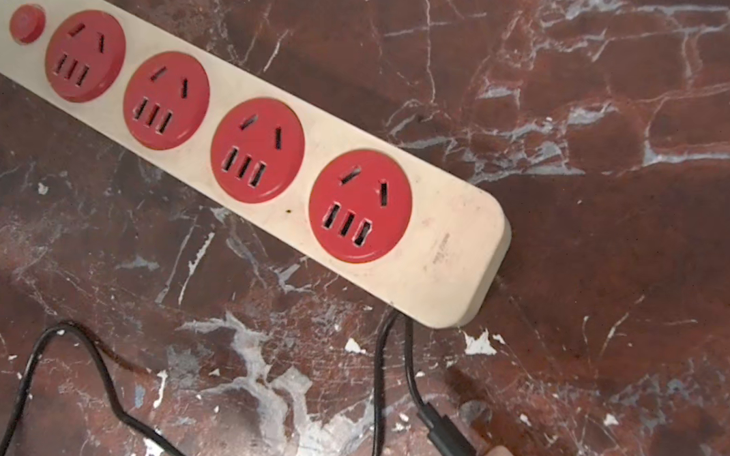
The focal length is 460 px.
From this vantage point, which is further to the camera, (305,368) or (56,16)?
(56,16)

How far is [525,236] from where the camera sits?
168 mm

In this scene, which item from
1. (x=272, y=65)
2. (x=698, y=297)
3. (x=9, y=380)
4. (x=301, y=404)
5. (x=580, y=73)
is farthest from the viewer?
(x=9, y=380)

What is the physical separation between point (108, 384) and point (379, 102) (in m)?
0.16

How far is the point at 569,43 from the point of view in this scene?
0.17 metres

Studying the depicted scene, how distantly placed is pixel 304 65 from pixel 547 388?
162 millimetres

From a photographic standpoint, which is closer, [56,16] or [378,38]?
[378,38]

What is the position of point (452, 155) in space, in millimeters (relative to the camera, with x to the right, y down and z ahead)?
(36, -27, 183)

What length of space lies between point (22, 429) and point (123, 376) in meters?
0.06

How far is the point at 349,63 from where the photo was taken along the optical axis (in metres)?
0.20

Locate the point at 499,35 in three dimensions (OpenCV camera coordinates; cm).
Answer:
(5.6, -7.4, 18.3)

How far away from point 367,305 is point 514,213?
2.66 inches

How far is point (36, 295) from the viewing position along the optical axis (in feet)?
0.80

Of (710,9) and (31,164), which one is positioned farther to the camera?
(31,164)

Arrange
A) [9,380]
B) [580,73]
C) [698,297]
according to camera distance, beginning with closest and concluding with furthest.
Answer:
[698,297]
[580,73]
[9,380]

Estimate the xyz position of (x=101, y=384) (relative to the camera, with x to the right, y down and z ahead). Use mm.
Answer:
(-111, 64, 224)

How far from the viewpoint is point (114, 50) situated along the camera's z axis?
8.14 inches

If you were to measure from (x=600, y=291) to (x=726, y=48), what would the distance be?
9.7cm

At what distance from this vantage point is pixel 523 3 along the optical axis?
0.594 ft

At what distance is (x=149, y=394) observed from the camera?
0.706 feet

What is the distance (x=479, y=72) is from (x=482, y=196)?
62 millimetres

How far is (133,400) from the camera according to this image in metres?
0.22

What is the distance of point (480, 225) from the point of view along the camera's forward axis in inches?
5.76
